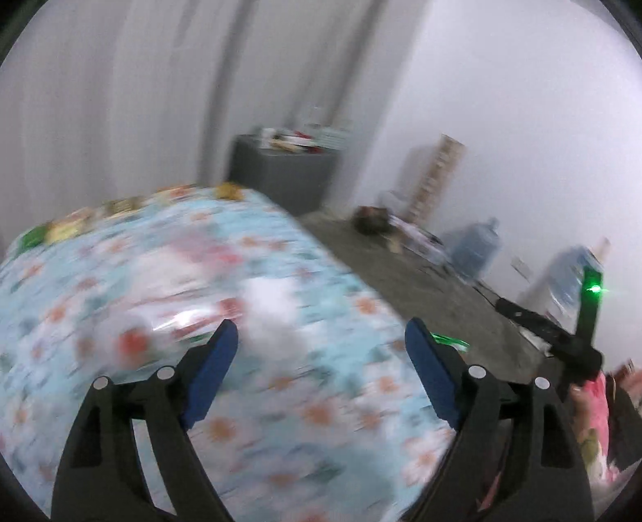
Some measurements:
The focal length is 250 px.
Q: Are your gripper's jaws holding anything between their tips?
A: No, nothing is held.
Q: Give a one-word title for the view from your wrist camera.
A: Bedroom
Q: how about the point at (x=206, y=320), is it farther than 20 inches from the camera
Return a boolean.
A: false
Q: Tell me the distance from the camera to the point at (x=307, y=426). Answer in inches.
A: 7.6 inches
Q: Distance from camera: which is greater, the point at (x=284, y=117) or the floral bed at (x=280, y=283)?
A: the point at (x=284, y=117)
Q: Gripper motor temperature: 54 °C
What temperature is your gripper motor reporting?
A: 54 °C
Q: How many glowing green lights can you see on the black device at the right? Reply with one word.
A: One
